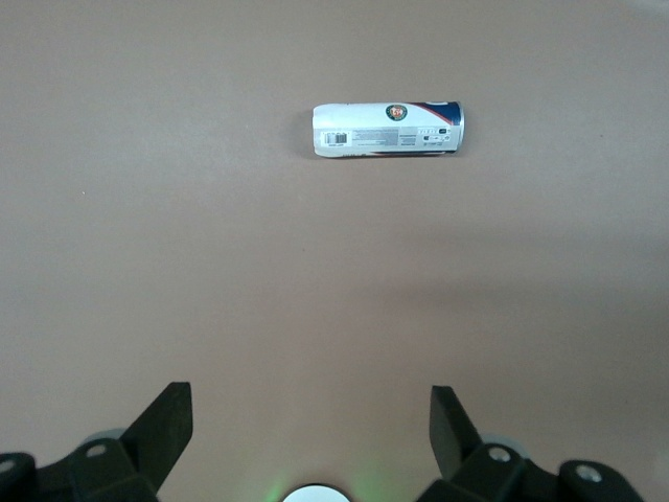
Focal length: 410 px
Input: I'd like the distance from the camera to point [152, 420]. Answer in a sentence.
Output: It's 12.0 centimetres away.
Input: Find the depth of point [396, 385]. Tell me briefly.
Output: Roughly 71.5 centimetres.
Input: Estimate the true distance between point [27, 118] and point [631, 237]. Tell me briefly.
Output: Estimated: 99.2 centimetres.
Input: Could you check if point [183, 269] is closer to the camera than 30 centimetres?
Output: No.
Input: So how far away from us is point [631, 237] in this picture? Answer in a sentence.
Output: It's about 66.7 centimetres away.
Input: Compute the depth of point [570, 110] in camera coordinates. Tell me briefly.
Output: 62.9 centimetres from the camera.
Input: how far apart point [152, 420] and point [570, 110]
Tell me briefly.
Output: Estimated: 71.5 centimetres.
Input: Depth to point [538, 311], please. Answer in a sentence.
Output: It's 69.0 centimetres away.
